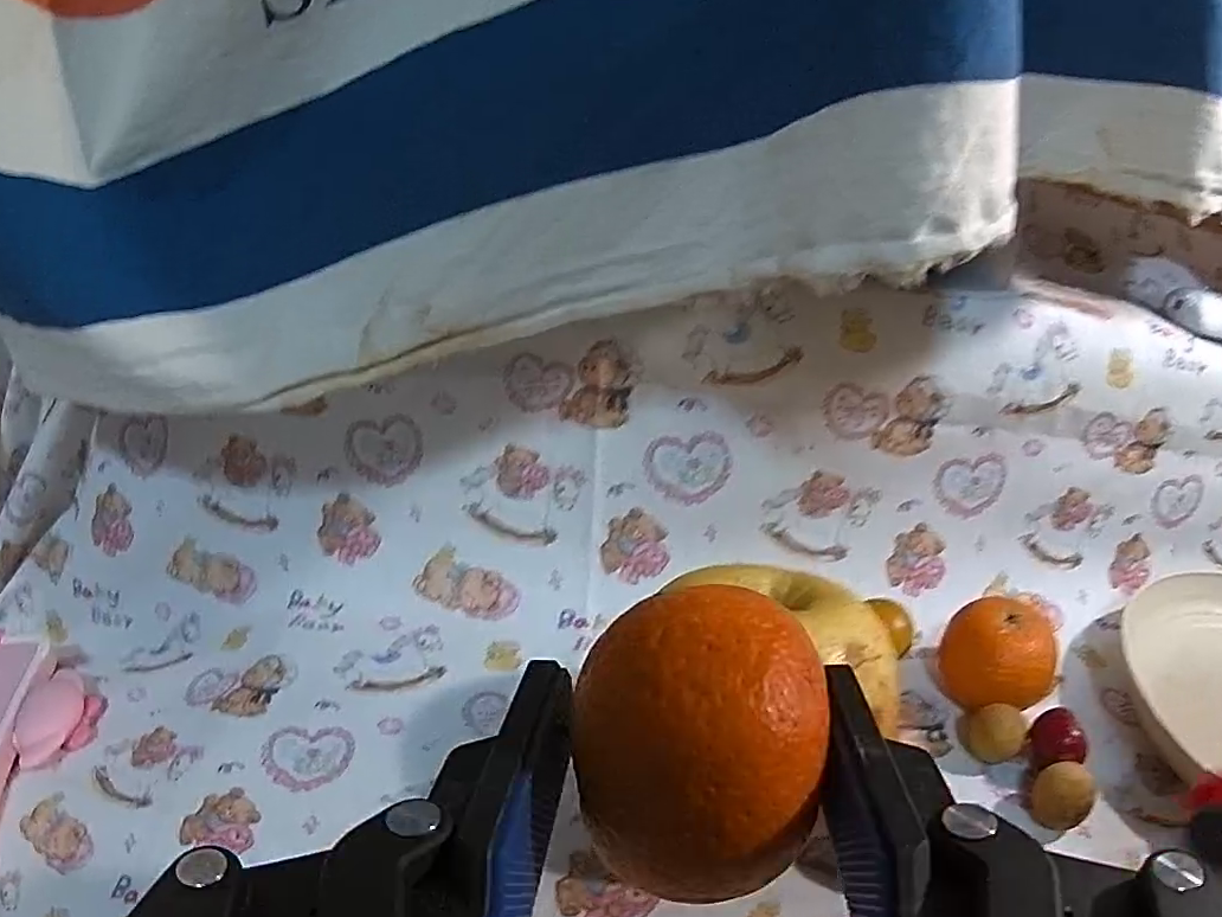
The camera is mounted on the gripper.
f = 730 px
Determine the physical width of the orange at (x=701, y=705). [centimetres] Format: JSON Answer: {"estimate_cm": 3.5}
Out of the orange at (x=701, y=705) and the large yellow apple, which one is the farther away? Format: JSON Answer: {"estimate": "large yellow apple"}
